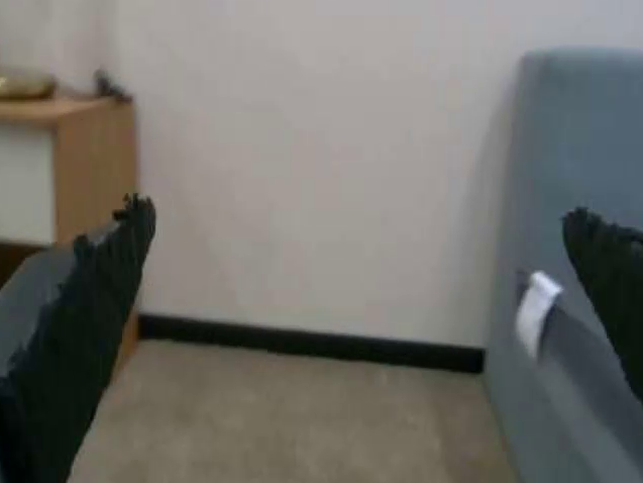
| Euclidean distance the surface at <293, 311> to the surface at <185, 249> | 11 in |
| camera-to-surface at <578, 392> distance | 26 in |
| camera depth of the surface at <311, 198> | 44 in |
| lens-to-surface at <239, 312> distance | 46 in |
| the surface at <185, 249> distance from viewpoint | 45 in |
